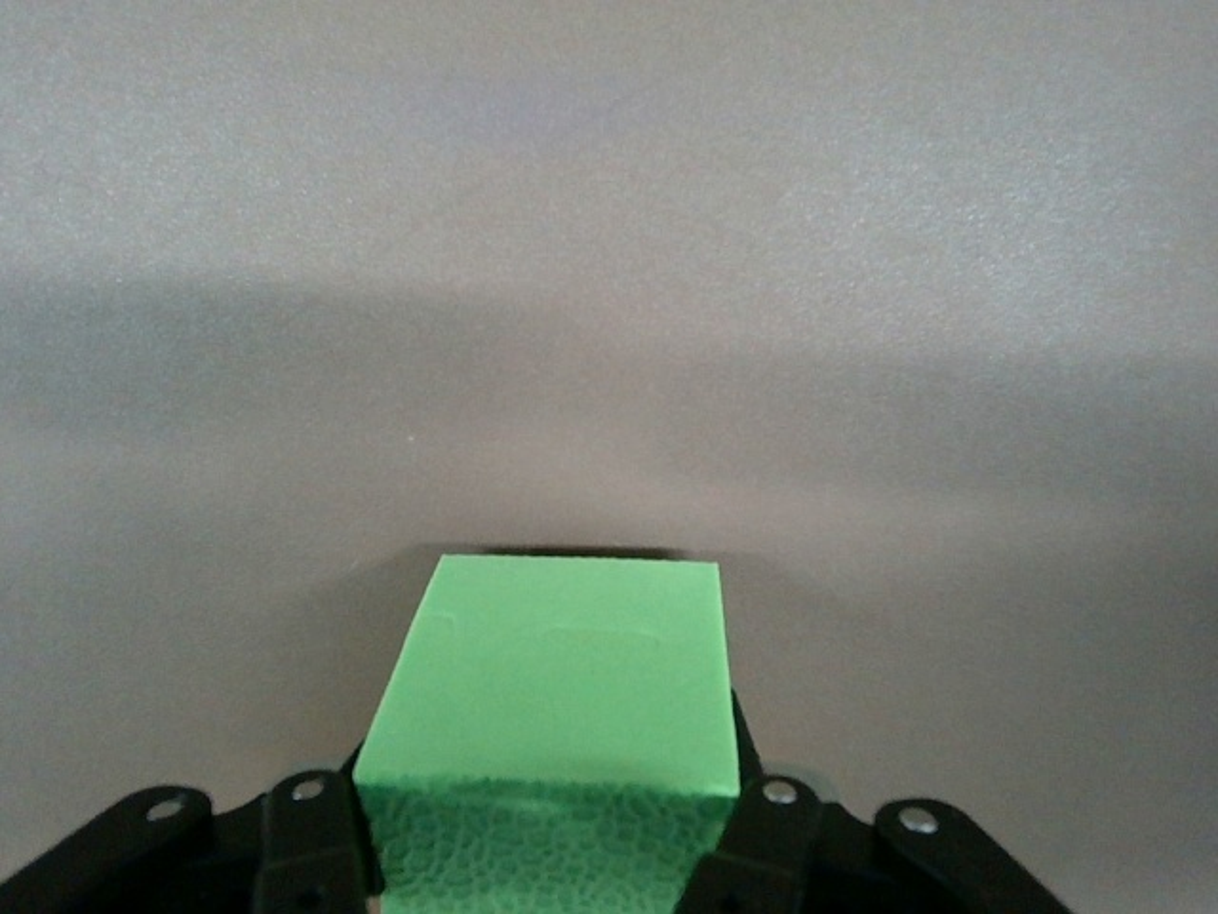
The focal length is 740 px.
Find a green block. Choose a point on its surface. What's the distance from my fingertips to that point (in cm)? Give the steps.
Where the fingertips would meet: at (568, 744), depth ~ 16.4 cm
Green block: at (547, 766), depth ~ 11.0 cm
Ahead = object depth - fingertip depth = 11.0 - 16.4 = -5.4 cm
Right of the fingertips ~ 0.0 cm
Down from the fingertips ~ -1.7 cm
Distance = sqrt(ahead**2 + right**2 + down**2) = sqrt((-5.4)**2 + 0.0**2 + (-1.7)**2) = 5.7 cm
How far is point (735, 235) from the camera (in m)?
0.156
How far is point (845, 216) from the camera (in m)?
0.156
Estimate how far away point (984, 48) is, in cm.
14.9
